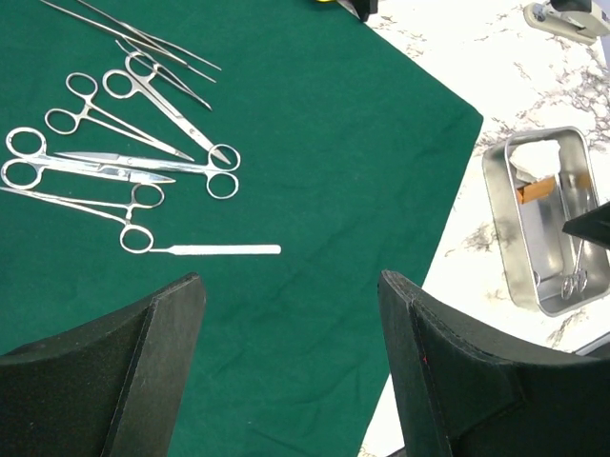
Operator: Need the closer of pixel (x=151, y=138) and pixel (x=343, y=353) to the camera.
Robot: Closer: pixel (x=151, y=138)
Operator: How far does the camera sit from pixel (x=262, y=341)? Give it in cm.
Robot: 37.2 cm or so.
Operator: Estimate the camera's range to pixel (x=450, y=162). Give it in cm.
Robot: Looks like 48.0 cm.
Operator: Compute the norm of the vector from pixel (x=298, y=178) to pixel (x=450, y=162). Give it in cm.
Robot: Somewhere around 21.1 cm.
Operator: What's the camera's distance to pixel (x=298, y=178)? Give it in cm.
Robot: It's roughly 40.2 cm from the lens.
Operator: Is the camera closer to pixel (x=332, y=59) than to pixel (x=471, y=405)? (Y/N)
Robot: N
